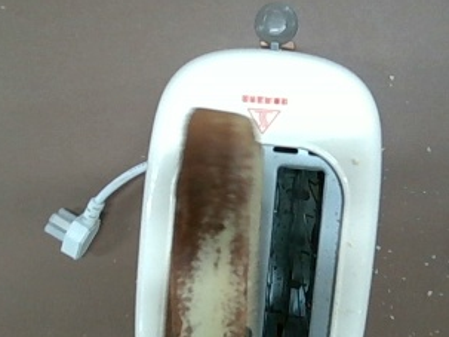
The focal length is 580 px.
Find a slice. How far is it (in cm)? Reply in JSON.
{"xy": [214, 242], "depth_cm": 13.6}
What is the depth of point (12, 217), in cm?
48.1
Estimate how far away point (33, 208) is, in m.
0.480
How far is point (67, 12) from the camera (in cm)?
46.5
